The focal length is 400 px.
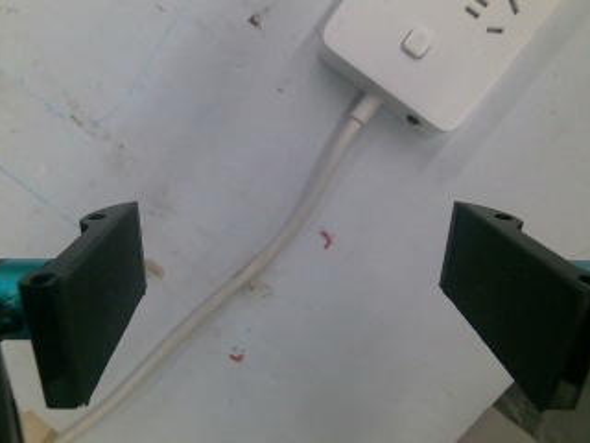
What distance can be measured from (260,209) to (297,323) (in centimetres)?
7.6

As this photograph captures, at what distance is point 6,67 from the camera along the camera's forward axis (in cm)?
23.6

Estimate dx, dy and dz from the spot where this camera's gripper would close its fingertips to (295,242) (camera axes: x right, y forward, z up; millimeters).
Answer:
(1, 135, -6)

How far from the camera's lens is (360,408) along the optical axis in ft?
0.859

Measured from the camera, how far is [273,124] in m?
0.240

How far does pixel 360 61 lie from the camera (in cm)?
20.8

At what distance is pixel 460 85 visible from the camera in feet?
0.688

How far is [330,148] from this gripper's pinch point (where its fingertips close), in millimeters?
139

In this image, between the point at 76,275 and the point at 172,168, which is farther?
the point at 172,168

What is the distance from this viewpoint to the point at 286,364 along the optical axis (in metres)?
0.259

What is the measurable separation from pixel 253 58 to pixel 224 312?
158 mm

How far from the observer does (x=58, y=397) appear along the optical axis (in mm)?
71

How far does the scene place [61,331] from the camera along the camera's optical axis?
0.067 m

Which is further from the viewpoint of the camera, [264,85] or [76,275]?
[264,85]

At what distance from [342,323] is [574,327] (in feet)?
0.622

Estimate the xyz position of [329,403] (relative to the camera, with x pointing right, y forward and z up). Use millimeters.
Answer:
(21, 262, -118)

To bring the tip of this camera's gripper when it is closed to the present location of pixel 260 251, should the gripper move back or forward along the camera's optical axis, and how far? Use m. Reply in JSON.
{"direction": "forward", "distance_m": 0.136}

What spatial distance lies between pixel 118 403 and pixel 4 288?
228 mm

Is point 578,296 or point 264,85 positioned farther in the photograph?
point 264,85

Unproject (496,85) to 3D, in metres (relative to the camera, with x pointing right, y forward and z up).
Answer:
(0.114, 0.237, 0.077)

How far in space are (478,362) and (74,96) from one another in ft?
0.987

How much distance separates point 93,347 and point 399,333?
0.697ft

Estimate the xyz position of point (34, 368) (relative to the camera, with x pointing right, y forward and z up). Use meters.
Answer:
(-0.180, 0.259, -0.102)

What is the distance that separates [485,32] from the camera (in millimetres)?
207

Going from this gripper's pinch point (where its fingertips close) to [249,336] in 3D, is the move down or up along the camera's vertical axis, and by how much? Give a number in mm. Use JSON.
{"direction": "down", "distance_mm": 67}
